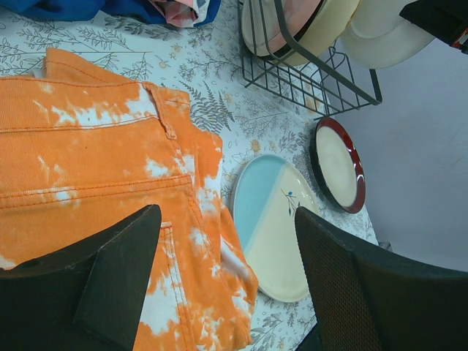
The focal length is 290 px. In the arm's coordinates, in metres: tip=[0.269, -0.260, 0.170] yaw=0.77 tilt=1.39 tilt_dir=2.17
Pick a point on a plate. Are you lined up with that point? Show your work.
Plate: pixel (272, 188)
Where the gripper would land if lowered vertically: (107, 250)
Offset right in the picture ≈ 0.217 m
Offset up in the picture ≈ 0.119 m
Picture right, in the arm's axes = (cos(yaw), sin(yaw)) = (cos(0.77), sin(0.77)) = (0.718, 0.696)
Picture up, in the arm's axes = (-sin(yaw), cos(yaw)) = (-0.696, 0.718)
Move = offset right * picture right + offset up * picture up = 0.217 * (0.718, 0.696) + 0.119 * (-0.696, 0.718) = (0.073, 0.236) m
Goal = tip + move = (0.269, -0.260) + (0.073, 0.236) = (0.342, -0.024) m
Distance to move = sqrt(0.073^2 + 0.236^2) = 0.247 m
Lined up (within 0.02 m)? 0.247 >= 0.02, so no
